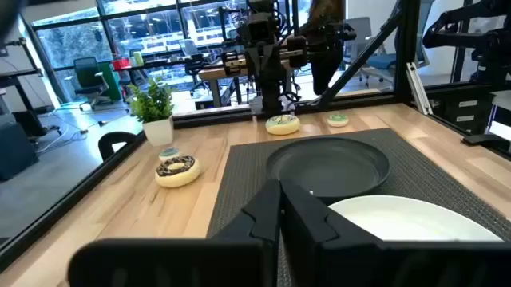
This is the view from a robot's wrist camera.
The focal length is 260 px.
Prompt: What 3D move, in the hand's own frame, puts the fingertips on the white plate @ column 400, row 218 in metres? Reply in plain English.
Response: That's 0.159 metres right, 0.130 metres down and 0.161 metres forward.

